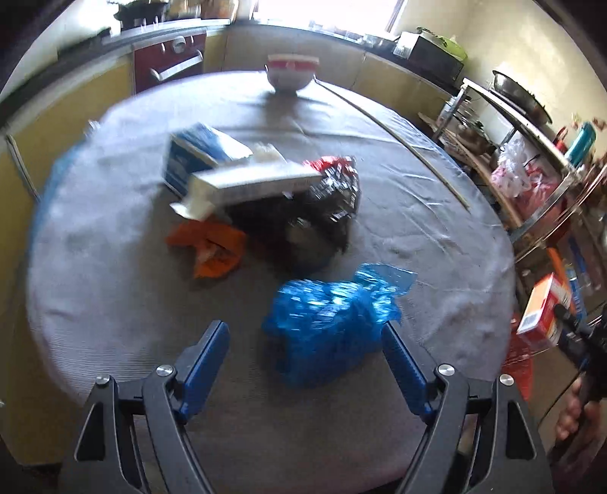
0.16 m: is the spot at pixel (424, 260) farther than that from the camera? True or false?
True.

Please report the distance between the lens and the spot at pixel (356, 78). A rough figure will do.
1.14 m.

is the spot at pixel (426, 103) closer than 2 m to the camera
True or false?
True.

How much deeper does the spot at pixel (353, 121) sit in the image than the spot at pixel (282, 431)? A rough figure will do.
0.30 m.

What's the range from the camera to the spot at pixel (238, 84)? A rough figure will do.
0.44 m.

